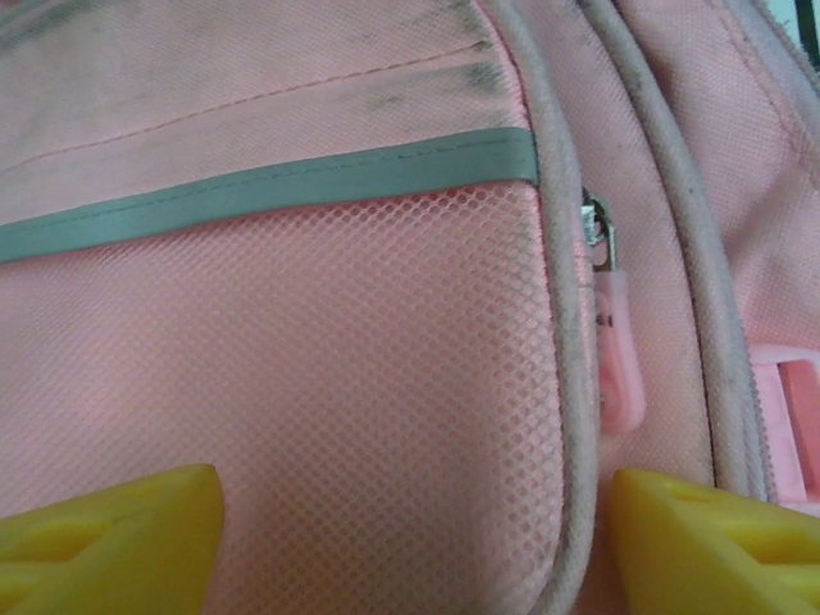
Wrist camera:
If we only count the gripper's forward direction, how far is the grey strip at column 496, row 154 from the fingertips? 1.0 inches
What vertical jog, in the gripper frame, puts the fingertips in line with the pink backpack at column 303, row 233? 1.6 inches up
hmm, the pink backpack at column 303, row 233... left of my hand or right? Left
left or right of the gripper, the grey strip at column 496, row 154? Right
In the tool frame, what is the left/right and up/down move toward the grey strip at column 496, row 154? 0.6 inches right; 2.2 inches up
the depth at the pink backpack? 4.2 inches
